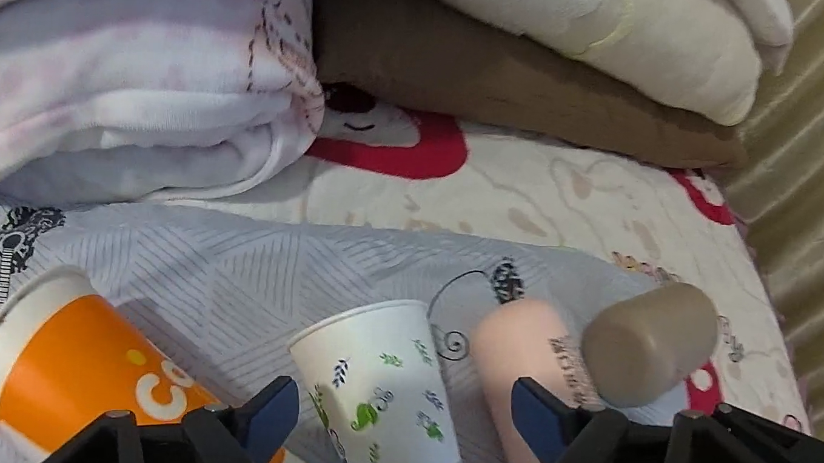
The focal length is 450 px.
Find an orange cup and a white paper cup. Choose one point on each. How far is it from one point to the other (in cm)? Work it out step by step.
Orange cup: pixel (56, 360), depth ≈ 12.4 cm
White paper cup: pixel (366, 363), depth ≈ 19.0 cm
Offset across the image ≈ 10.7 cm
Depth offset = 19.0 - 12.4 = 6.6 cm
Distance = sqrt(offset across the image^2 + depth offset^2) = sqrt(10.7^2 + 6.6^2) = 12.6 cm
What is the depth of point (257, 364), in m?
0.23
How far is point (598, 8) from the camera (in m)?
0.30
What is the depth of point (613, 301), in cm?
35.1
